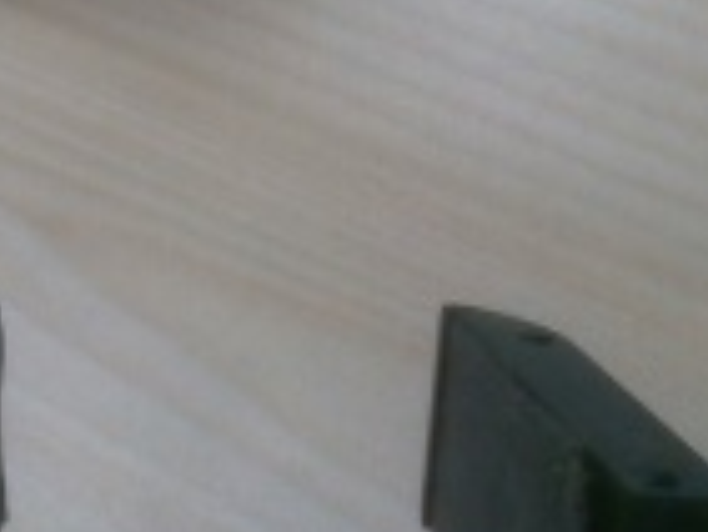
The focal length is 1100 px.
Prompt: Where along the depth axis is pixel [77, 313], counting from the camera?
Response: 16.4 cm.

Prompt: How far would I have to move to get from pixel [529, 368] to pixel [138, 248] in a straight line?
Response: 9.4 cm.

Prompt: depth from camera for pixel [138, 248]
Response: 17.2 cm.

